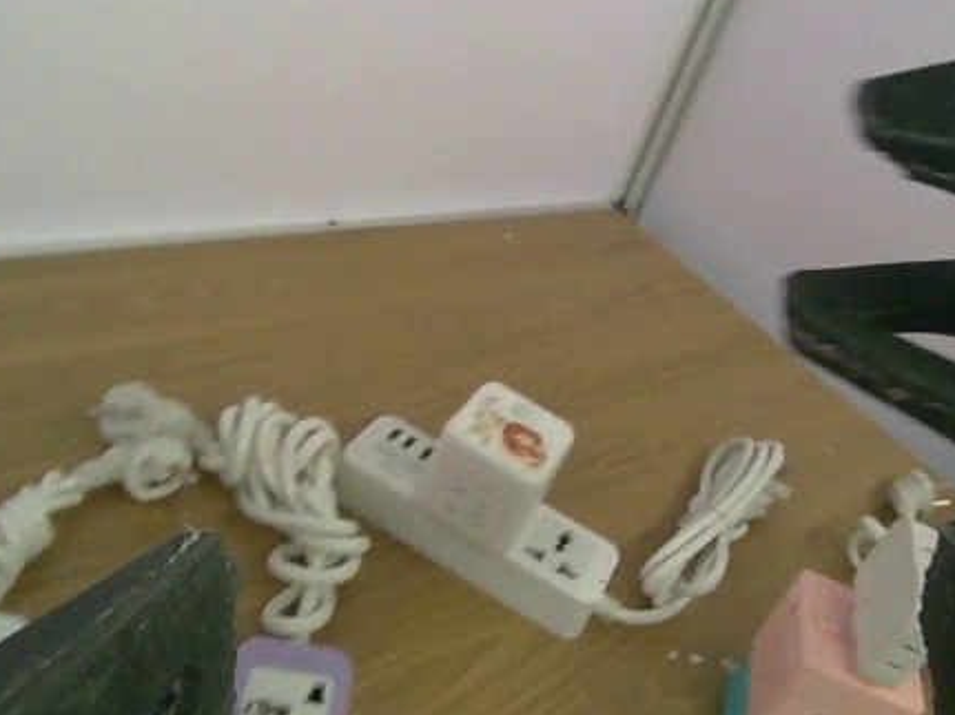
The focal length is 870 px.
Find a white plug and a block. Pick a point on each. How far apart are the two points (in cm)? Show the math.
White plug: pixel (501, 448), depth ≈ 42.3 cm
Block: pixel (812, 709), depth ≈ 39.0 cm
Offset across the image ≈ 18.1 cm
Depth offset = 42.3 − 39.0 = 3.3 cm
Straight-line distance = √(offset across the image² + depth offset²) = √(18.1² + 3.3²) = 18.4 cm
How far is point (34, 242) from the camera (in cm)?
57.8
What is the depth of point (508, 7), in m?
0.729
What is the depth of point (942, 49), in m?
0.746
